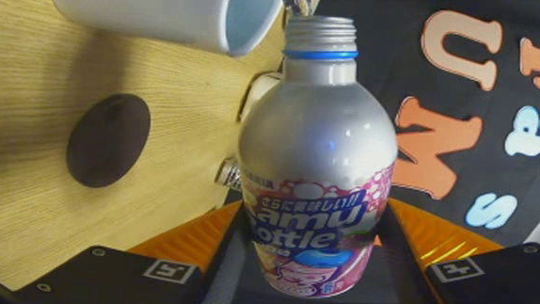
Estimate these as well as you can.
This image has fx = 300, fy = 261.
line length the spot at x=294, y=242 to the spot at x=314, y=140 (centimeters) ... 5.2
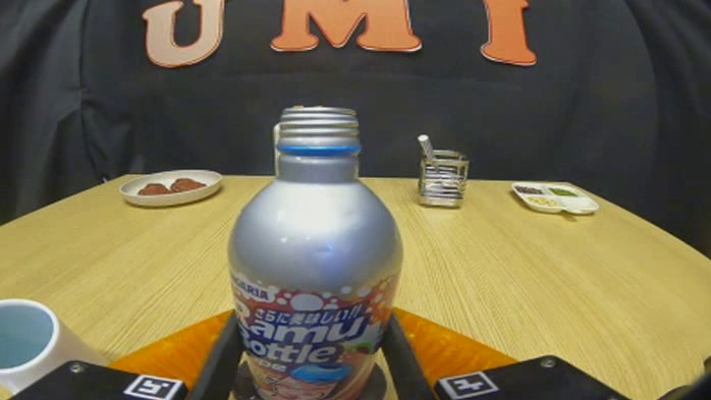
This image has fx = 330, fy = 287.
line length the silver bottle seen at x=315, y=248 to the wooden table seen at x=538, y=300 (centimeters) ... 29.4
